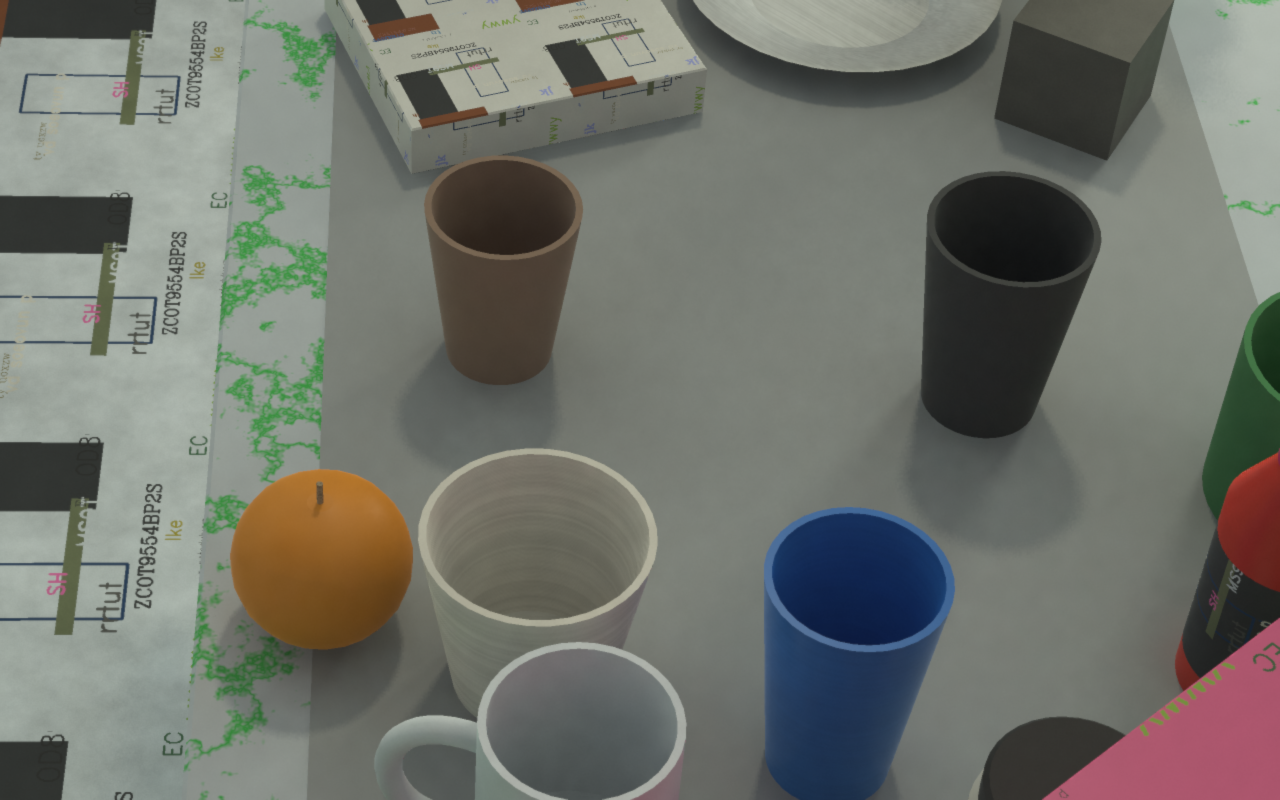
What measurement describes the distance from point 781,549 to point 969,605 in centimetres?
14.9

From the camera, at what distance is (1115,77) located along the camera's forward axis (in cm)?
126.5

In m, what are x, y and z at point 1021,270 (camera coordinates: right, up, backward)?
(0.164, 0.056, -1.157)

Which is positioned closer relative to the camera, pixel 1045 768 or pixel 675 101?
pixel 1045 768

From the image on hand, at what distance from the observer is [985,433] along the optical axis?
1156mm

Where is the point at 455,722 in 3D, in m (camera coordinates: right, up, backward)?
(-0.064, -0.112, -0.936)

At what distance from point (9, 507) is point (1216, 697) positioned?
1338 mm

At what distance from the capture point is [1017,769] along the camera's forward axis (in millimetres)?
913

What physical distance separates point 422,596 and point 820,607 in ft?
0.553

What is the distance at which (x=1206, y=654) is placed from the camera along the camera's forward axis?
104.2 centimetres

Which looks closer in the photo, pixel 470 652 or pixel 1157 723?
pixel 1157 723

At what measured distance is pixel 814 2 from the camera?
4.483ft

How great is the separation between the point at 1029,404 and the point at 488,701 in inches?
12.86

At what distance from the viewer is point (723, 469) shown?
44.74 inches

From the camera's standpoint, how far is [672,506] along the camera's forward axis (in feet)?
3.673

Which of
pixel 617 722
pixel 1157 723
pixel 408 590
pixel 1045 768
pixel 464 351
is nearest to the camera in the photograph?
pixel 1157 723

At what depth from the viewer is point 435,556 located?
3.311 ft

